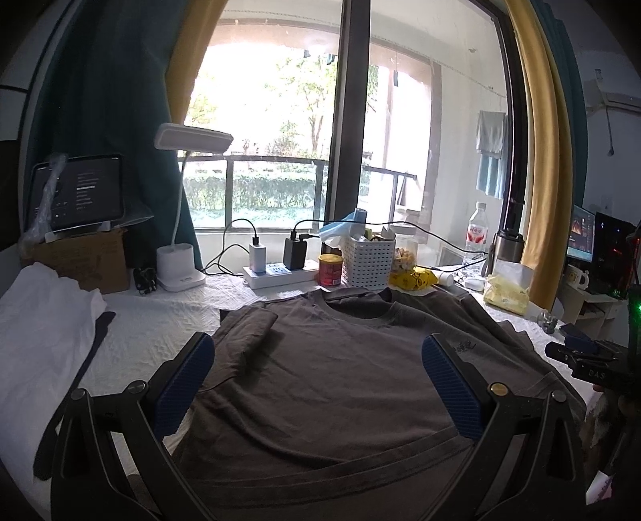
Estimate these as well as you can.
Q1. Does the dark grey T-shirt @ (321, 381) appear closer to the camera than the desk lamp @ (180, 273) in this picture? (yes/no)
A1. Yes

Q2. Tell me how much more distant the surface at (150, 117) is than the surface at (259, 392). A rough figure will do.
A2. 10 centimeters

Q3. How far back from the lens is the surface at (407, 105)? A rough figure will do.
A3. 181 centimeters

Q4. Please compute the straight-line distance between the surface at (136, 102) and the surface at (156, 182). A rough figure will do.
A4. 20 centimeters

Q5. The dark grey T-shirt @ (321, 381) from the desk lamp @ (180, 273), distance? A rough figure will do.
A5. 39 centimeters

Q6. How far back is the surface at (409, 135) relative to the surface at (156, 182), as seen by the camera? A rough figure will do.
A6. 153 centimeters

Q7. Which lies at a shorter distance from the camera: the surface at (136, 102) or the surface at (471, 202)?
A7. The surface at (136, 102)

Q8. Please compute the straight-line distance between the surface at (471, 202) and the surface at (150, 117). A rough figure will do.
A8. 234 centimeters

